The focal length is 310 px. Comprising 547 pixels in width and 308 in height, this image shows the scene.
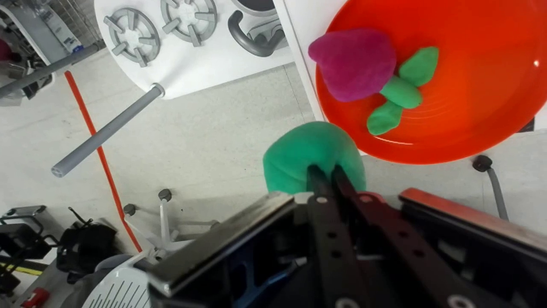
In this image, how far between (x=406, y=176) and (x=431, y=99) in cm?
113.4

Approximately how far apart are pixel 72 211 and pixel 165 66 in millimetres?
1846

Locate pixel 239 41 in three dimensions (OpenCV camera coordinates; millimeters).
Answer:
(-57, -192, 535)

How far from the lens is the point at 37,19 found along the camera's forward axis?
112.9 cm

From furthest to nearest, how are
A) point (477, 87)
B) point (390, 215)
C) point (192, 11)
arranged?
point (192, 11) > point (477, 87) > point (390, 215)

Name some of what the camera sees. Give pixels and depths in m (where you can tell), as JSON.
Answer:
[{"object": "plushie", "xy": [314, 143]}, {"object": "plate", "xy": [479, 98], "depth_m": 0.276}]

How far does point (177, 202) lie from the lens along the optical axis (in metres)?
1.798

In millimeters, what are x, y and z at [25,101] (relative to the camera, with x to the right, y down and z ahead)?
(-1291, -273, 1637)

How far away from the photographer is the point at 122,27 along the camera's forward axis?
742 mm

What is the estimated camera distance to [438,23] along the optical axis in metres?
0.252

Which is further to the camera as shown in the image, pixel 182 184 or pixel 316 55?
pixel 182 184

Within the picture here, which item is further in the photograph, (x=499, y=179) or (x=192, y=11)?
(x=499, y=179)

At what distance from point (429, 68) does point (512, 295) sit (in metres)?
0.204

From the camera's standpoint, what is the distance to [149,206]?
188.9 centimetres

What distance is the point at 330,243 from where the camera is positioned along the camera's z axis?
0.299 ft

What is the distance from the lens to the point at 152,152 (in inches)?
63.68

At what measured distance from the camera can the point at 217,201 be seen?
1.714 meters

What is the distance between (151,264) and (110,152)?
26.50 inches
